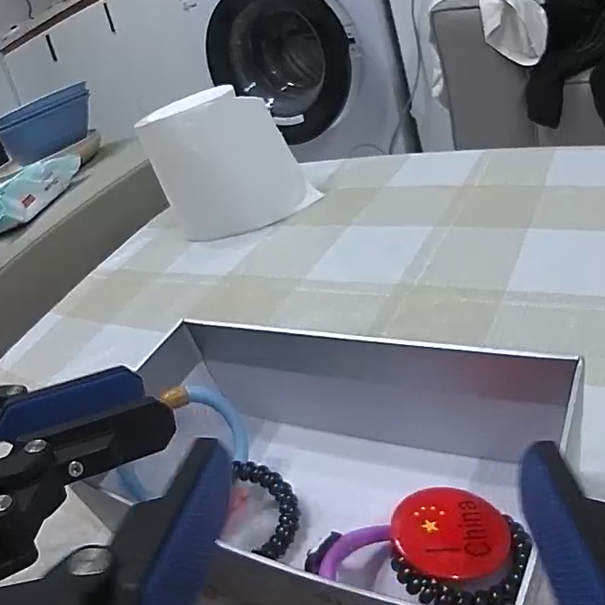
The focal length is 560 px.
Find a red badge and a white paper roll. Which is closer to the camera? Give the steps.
Red badge: at (450, 532), depth ≈ 17.9 cm
White paper roll: at (224, 165), depth ≈ 45.1 cm
Depths: 17.9 < 45.1
Closer to the camera: red badge
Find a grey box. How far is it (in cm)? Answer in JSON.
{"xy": [359, 422], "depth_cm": 24.3}
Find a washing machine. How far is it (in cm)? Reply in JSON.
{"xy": [283, 2], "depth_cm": 123.2}
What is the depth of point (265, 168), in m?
0.472
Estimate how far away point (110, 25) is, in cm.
156.7
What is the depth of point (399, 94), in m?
1.366
